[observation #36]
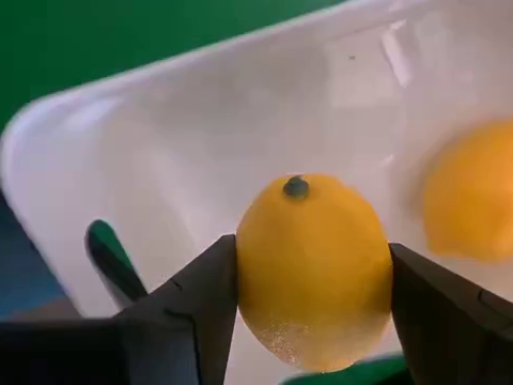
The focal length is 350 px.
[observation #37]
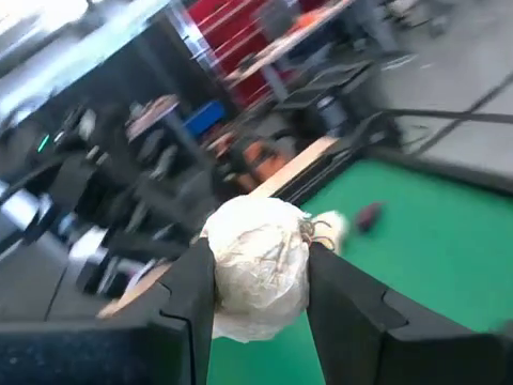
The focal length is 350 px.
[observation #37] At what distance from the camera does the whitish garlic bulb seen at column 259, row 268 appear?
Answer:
The depth is 9.6 centimeters.
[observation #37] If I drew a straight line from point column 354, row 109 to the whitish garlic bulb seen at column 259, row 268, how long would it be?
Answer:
The distance is about 220.5 centimeters.
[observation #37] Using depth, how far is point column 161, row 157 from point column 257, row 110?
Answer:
Looks like 347.7 centimeters.
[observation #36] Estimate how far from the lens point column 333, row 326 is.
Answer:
I'd say 8.5 centimeters.
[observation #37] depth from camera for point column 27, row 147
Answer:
32.8 centimeters or so.
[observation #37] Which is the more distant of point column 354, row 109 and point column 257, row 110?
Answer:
That would be point column 257, row 110.
